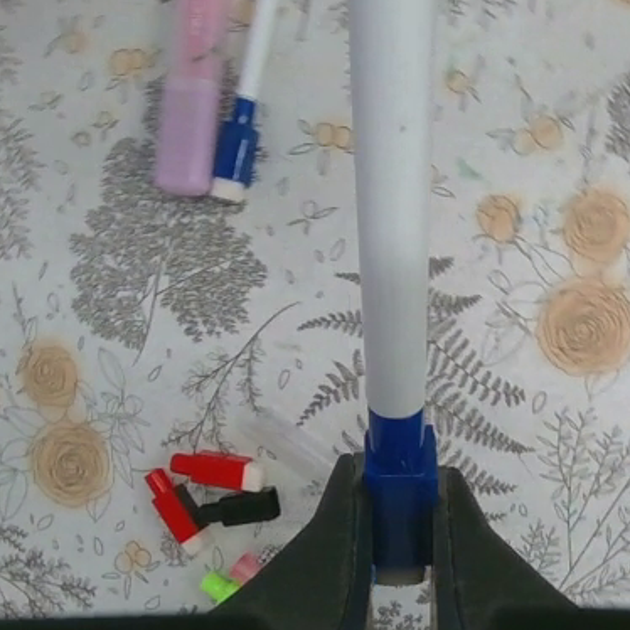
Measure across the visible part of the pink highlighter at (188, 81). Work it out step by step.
True span ≈ 2.2 cm
Edges: (167, 79), (220, 85)
Span in the image = √((220 − 167)² + (85 − 79)²) = 53 px
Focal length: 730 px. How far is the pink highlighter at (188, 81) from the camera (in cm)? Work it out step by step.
Distance from the camera = focal length × true span ÷ span in the image = 730 × 2.2 ÷ 53 = 30.3 cm
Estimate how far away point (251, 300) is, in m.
0.312
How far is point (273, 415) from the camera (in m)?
0.312
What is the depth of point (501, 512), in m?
0.307
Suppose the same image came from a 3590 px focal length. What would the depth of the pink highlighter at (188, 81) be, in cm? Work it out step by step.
Distance from the camera = focal length × true span ÷ span in the image = 3590 × 2.2 ÷ 53 = 149.0 cm
